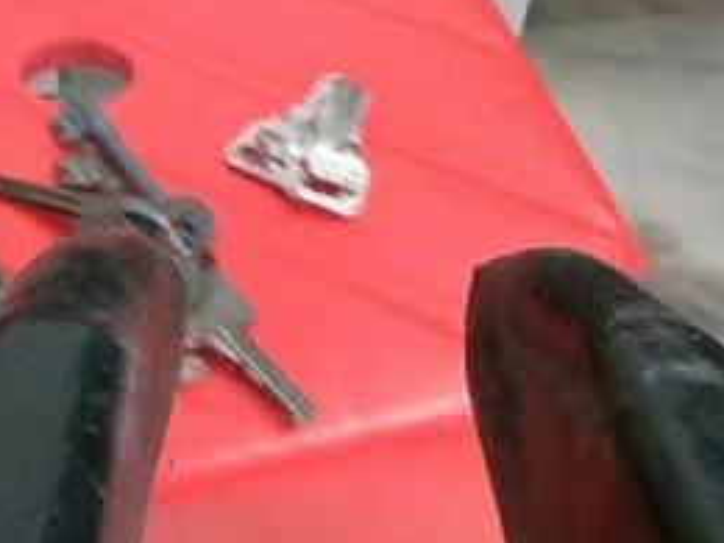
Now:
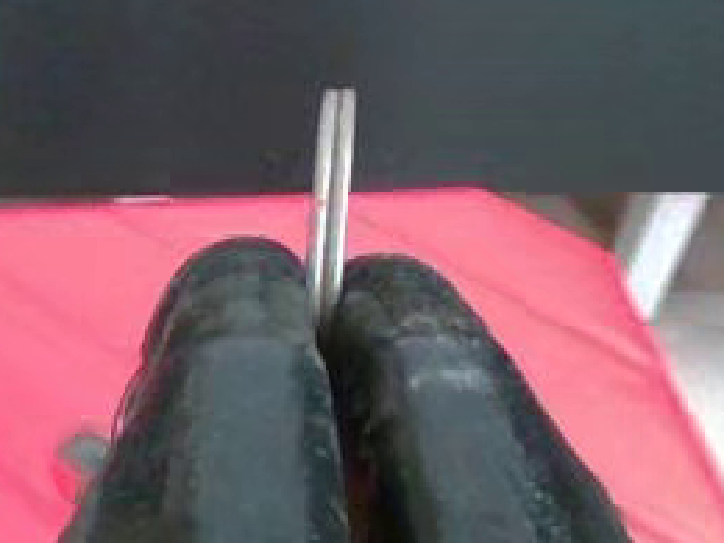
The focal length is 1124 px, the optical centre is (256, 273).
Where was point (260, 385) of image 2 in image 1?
on the gripper
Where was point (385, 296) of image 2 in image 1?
on the gripper
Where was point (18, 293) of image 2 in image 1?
out of view
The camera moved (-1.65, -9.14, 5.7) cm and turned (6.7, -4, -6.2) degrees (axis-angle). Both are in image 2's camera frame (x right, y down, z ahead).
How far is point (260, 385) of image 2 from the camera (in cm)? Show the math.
Same point in image 1: it moves with the camera, so can't triangulate
Depth ~ 6.5 cm
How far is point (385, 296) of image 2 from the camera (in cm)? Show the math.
Same point in image 1: it moves with the camera, so can't triangulate
Depth ~ 8.2 cm
